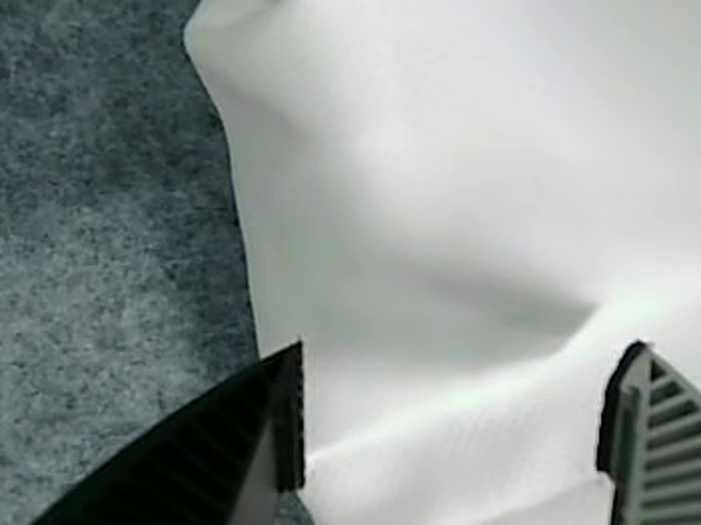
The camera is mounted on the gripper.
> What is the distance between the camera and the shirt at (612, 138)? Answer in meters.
about 0.16m
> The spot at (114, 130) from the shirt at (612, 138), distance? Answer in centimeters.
about 9cm
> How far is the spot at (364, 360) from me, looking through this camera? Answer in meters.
about 0.17m
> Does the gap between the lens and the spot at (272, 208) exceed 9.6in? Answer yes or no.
no
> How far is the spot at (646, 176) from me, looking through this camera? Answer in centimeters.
about 16cm
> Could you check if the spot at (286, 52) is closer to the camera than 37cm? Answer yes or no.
yes
